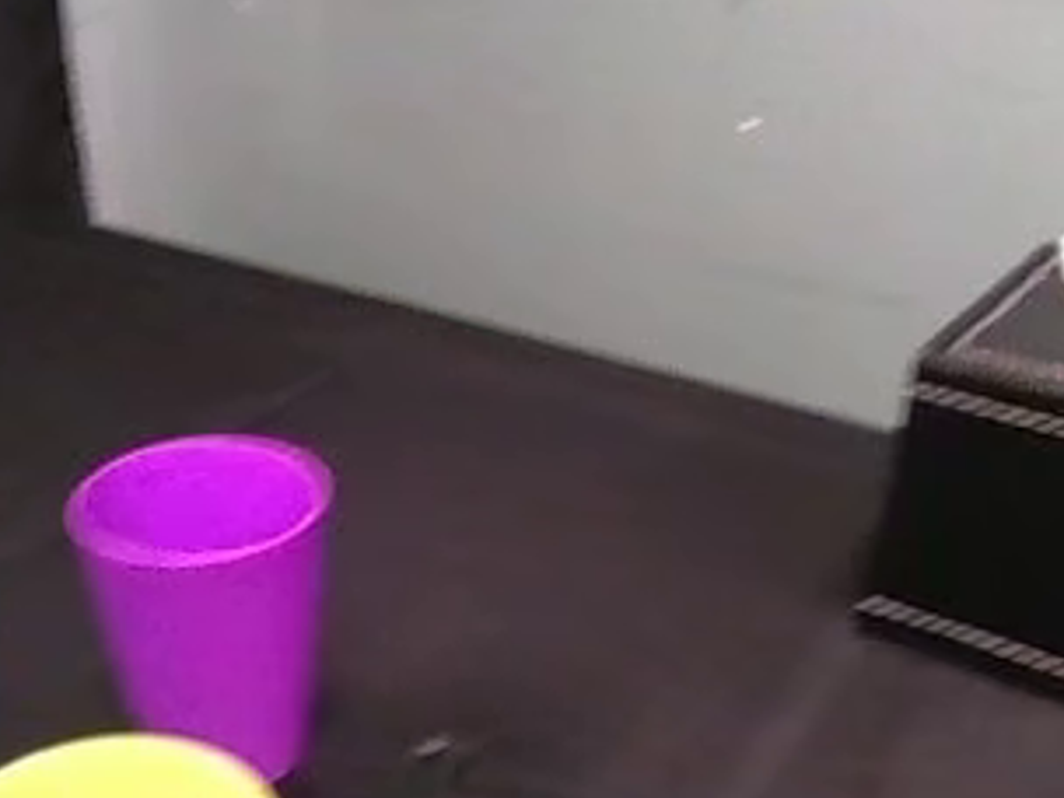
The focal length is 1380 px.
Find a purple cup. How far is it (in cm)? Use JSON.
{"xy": [218, 635], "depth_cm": 33.5}
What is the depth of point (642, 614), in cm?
44.7
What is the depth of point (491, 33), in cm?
88.8
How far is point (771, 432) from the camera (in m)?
0.558
